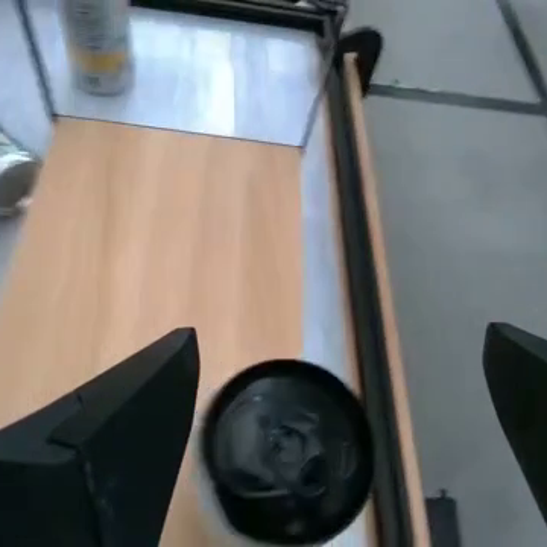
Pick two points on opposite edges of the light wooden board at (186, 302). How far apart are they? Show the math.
True size ≈ 19.3 cm
Edges: (6, 279), (300, 318)
Size in the image = sqrt((300 - 6)^2 + (318 - 279)^2) = 297 px
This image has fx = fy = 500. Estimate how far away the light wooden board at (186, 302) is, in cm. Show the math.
Distance from the camera = focal length * true size / size in the image = 500 * 19.3 / 297 = 32.5 cm
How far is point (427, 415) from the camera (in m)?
1.27
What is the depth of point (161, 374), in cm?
8.4
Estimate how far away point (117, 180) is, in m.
0.37
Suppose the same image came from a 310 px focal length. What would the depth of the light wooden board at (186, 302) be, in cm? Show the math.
Distance from the camera = focal length * true size / size in the image = 310 * 19.3 / 297 = 20.1 cm
